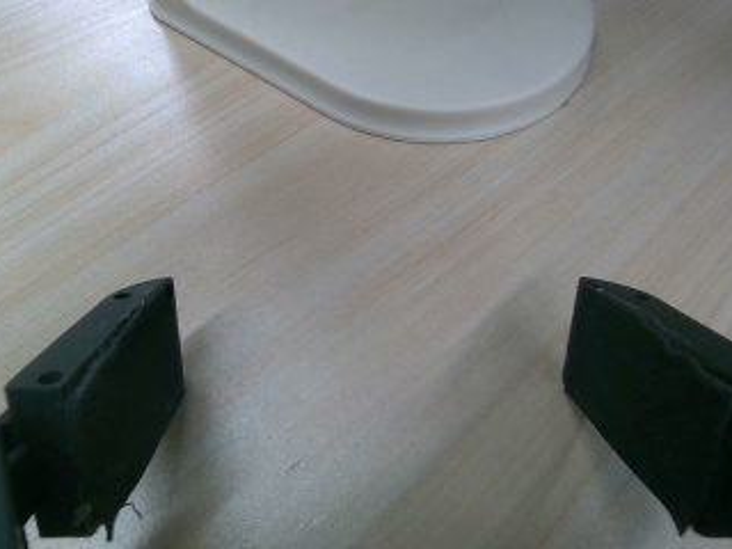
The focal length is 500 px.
Looking through the camera, point x=241, y=460 is about 3.8 in away.
Between point x=531, y=255 and point x=673, y=492, the nearer to the camera turns out to be point x=673, y=492.
In the real scene, point x=474, y=44 and point x=291, y=277 are separated by 3.5 in, point to point.
Between point x=289, y=307 and point x=531, y=255, the distance is 2.3 in.
